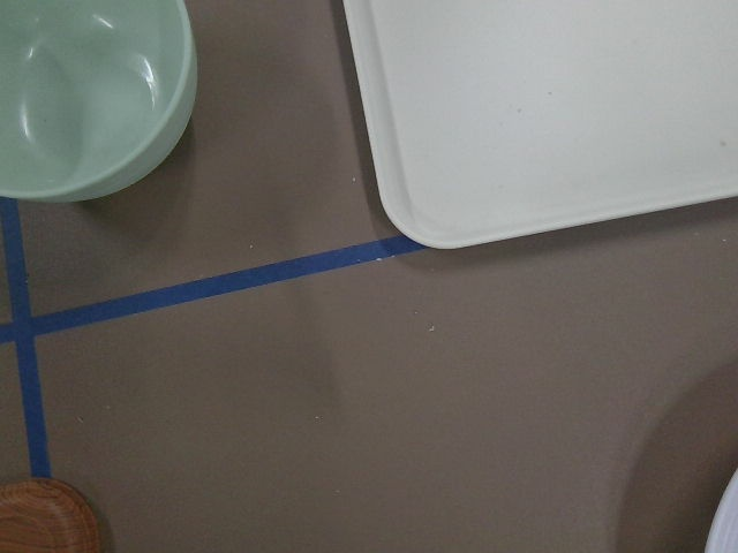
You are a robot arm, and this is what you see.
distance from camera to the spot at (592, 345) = 27 centimetres
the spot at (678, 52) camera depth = 29 centimetres
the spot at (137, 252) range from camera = 29 centimetres
